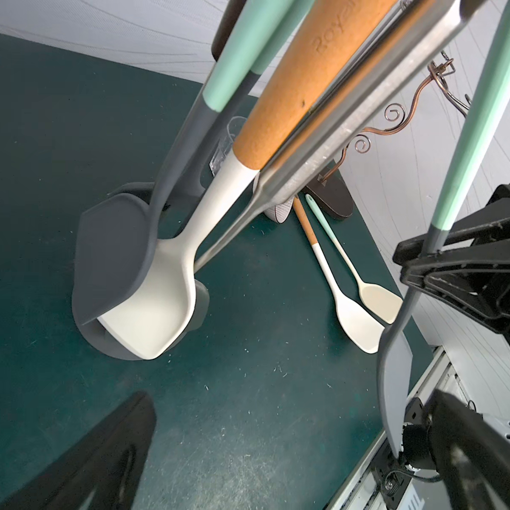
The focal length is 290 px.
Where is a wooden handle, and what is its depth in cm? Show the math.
Pixel: (340, 22)
Opposite edges: (284, 54), (326, 88)
Apparent size = √((326 - 284)² + (88 - 54)²) = 54 px
Actual size ≈ 1.8 cm
Distance = focal length × actual size / apparent size = 290 × 1.8 / 54 = 9.7 cm
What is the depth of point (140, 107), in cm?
46.3
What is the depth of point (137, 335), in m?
0.242
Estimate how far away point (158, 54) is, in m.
0.502
